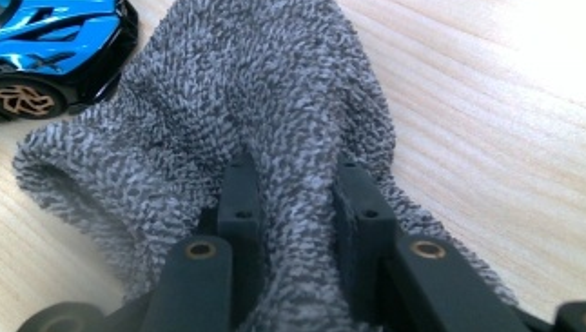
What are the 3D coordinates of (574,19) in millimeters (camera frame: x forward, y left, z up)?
(156, -104, 55)

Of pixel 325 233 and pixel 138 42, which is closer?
pixel 325 233

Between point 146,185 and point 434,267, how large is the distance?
57mm

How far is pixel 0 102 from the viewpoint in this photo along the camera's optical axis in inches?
4.60

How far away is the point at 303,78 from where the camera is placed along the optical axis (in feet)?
0.285

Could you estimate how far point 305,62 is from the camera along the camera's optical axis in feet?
0.291

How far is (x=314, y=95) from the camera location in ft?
0.279

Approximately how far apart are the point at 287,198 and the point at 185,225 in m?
0.023

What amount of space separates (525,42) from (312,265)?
130 mm

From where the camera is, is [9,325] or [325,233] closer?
[325,233]

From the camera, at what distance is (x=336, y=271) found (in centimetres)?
7.3

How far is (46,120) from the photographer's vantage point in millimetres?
127

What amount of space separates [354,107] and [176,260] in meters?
0.053

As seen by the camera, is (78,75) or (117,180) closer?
(117,180)

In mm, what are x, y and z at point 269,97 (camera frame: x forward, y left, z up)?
(88, 5, 15)

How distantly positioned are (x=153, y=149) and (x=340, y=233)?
4.8cm

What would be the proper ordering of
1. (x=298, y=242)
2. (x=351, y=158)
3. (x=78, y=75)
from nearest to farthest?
(x=298, y=242) → (x=351, y=158) → (x=78, y=75)

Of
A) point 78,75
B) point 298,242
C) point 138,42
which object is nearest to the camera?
point 298,242

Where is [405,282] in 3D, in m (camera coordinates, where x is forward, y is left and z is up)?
(0.062, -0.017, -0.018)

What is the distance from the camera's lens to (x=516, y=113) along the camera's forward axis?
5.45 inches

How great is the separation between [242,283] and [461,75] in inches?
4.46

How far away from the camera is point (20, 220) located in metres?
0.113

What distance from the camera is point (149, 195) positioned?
81 mm
